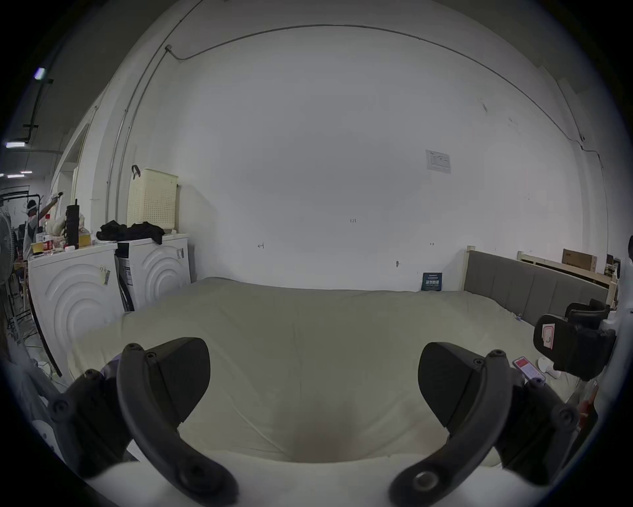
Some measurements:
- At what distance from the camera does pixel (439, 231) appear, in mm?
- Close to 1190 mm.
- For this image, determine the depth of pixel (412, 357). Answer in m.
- Depth: 0.510 m.
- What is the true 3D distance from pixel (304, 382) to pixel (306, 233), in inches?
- Straight line: 38.1 in.
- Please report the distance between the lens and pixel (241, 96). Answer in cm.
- That's 113.6 cm.
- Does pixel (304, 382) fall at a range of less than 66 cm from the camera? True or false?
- True
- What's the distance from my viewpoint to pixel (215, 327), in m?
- I'd estimate 0.635 m.
